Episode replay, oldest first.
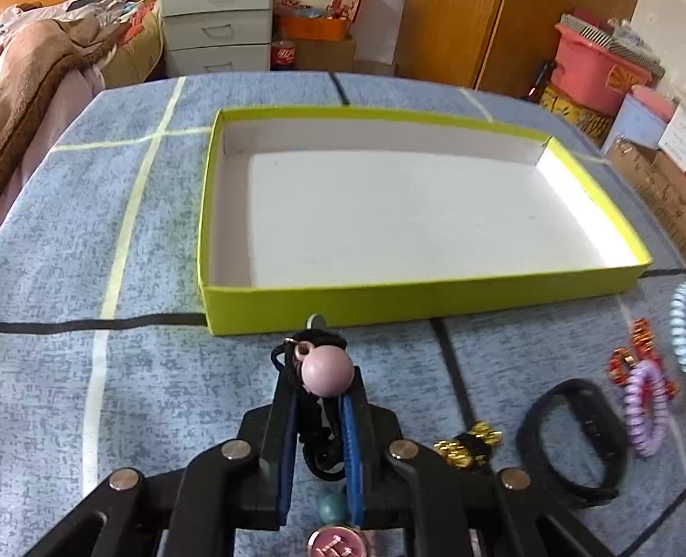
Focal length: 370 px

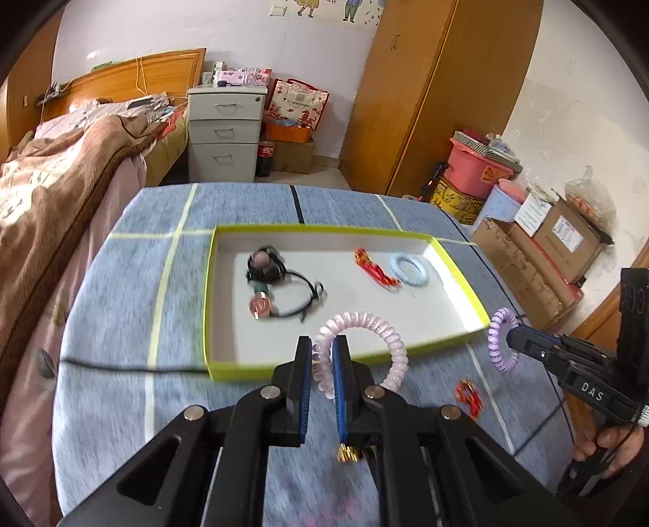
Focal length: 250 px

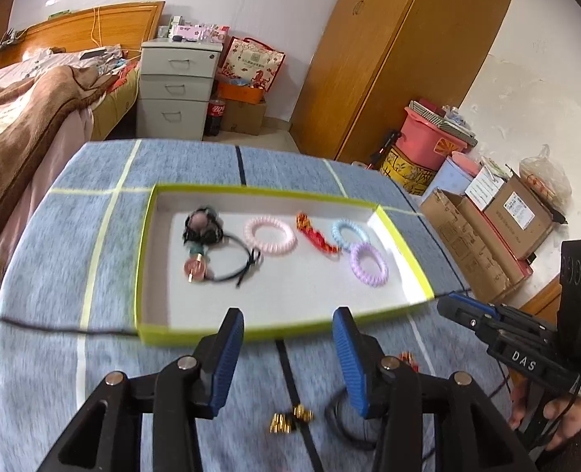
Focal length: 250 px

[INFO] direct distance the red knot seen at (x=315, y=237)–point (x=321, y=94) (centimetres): 130.4
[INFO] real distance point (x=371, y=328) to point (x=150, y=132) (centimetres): 139.2
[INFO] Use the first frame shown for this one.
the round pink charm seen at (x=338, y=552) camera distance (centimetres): 9.6
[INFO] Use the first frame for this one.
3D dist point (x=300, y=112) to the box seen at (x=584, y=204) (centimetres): 23.2
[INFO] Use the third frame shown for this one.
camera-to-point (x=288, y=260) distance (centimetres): 24.9
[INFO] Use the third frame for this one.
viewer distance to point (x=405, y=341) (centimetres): 22.6
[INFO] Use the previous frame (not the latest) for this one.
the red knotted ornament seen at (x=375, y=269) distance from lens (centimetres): 27.1
